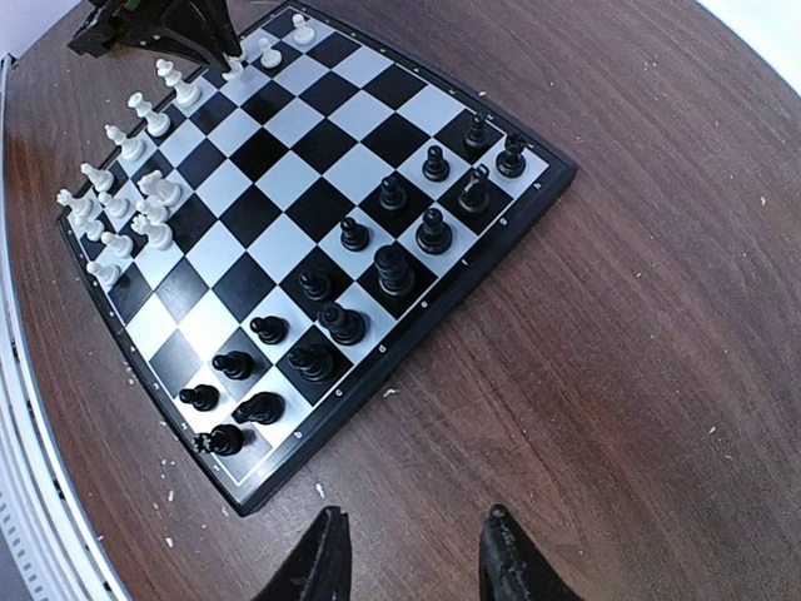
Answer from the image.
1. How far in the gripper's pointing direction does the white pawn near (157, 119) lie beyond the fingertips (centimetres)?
around 23.3 cm
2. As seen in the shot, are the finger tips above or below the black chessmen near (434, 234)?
below
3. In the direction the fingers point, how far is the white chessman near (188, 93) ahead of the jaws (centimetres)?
around 24.3 cm
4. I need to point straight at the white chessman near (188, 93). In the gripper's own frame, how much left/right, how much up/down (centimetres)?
left: 16.8 cm; up: 12.1 cm
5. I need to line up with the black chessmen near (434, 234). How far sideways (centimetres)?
right: 1.2 cm
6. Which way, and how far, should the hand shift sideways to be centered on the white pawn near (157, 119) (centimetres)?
left: 19.2 cm
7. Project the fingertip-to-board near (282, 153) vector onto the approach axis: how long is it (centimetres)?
around 20.5 cm
